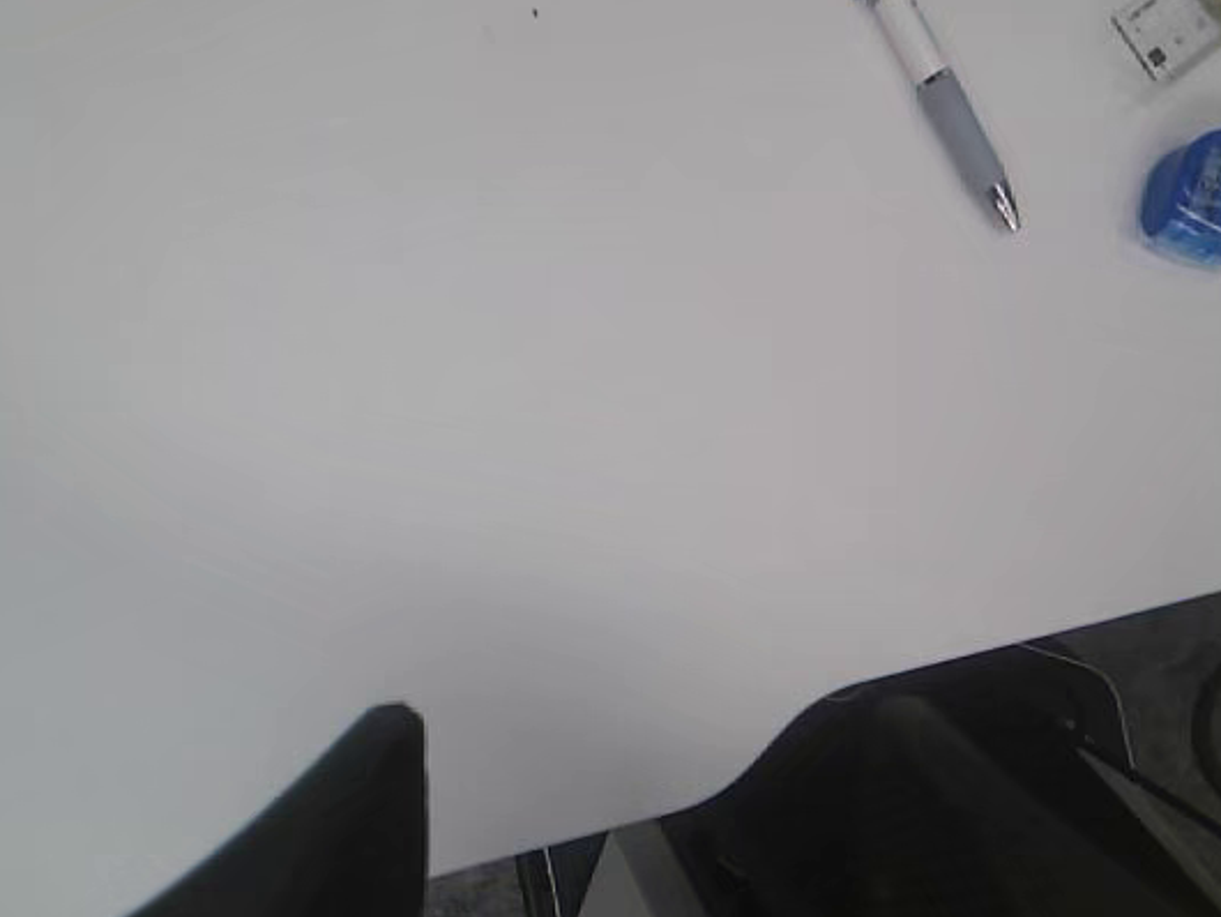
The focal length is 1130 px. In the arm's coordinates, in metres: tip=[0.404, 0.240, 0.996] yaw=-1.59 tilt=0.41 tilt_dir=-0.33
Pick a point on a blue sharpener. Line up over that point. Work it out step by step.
Blue sharpener: pixel (1210, 199)
Where the gripper would land: (538, 605)
Error right in the picture ≈ 0.212 m
Error up in the picture ≈ 0.129 m
Picture right, in the arm's axes = (cos(yaw), sin(yaw)) = (cos(-1.59), sin(-1.59)) = (-0.019, -1.000)
Picture up, in the arm's axes = (-sin(yaw), cos(yaw)) = (1.000, -0.019)
Move = error right × picture right + error up × picture up = 0.212 × (-0.019, -1.000) + 0.129 × (1.000, -0.019) = (0.125, -0.214) m
New position = tip + move = (0.404, 0.240) + (0.125, -0.214) = (0.529, 0.026) m
Distance to move = √(0.125² + (-0.214)²) = 0.248 m
Already lined up (within 0.02 m)? 0.248 ≥ 0.02, so no
